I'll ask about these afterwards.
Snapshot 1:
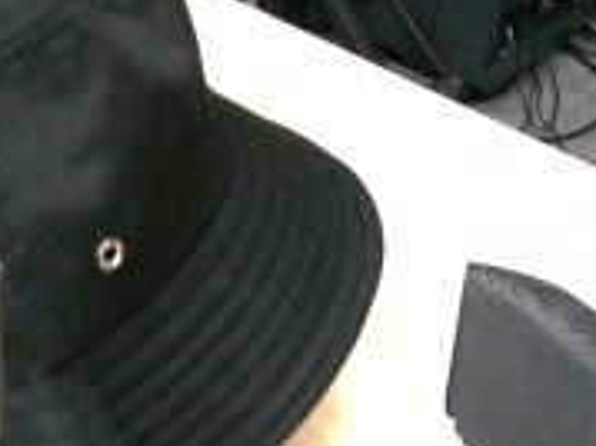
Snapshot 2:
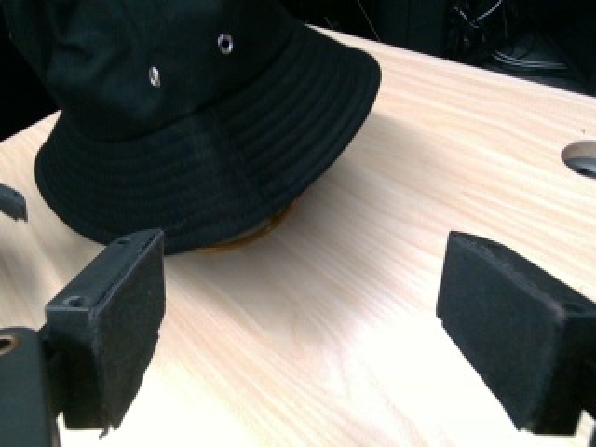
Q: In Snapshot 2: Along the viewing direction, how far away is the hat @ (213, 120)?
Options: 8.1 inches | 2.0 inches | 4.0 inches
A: 8.1 inches
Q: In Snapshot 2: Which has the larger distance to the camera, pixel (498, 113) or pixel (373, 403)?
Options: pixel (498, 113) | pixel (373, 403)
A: pixel (498, 113)
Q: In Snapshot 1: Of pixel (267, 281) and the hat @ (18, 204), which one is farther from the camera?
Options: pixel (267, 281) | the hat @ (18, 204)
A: pixel (267, 281)
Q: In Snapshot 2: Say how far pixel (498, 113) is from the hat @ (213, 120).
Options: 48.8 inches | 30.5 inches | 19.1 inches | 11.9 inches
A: 11.9 inches
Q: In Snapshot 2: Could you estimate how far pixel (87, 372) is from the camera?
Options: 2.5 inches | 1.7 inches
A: 2.5 inches
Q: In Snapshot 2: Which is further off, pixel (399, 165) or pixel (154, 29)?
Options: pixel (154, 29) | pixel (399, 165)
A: pixel (399, 165)
